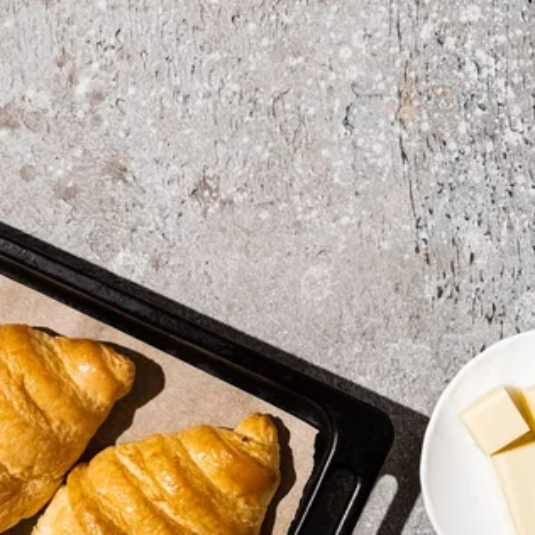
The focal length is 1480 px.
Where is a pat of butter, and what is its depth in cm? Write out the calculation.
Location: (495, 420)
Edges: (478, 400), (512, 442)
Size in the image = √((512 − 478)² + (442 − 400)²) = 54 px
Physical size ≈ 2.2 cm
Depth = focal length × physical size ÷ size in the image = 1480 × 2.2 ÷ 54 = 60.3 cm
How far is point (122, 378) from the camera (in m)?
0.595
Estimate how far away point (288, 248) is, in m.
0.649
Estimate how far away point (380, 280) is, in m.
0.642
